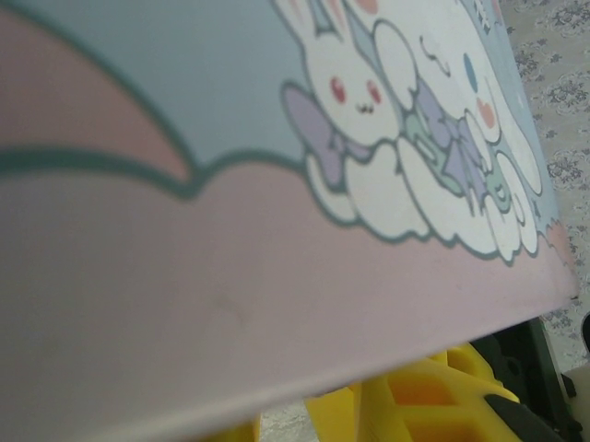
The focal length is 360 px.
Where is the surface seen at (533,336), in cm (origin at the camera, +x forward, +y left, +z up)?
(13.7, -8.9, -4.4)

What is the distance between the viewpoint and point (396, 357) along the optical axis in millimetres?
64

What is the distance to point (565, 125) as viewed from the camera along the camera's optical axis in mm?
553

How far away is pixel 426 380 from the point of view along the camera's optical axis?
0.069 m

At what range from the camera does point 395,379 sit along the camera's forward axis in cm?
7.0

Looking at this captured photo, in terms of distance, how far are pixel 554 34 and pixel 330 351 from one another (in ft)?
2.329

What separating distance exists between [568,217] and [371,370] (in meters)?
0.643

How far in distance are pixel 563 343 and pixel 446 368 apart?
0.639m

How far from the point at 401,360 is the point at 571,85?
26.26 inches

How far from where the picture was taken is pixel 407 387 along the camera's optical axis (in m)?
0.071

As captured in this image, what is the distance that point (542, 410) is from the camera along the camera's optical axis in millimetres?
120

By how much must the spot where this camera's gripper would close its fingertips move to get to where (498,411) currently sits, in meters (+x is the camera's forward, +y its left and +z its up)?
(-0.035, -0.031, 0.004)

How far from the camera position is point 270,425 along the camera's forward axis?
7.47 inches

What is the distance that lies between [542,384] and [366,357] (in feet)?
0.341

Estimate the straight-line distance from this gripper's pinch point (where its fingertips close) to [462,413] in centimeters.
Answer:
4.4

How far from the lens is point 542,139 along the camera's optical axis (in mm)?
572

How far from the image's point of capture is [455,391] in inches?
2.50

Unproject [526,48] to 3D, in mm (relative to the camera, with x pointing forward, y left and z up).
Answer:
(580, -369, 281)

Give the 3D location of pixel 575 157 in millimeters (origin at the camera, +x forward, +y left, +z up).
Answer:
(548, -423, 98)

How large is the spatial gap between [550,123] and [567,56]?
0.332ft
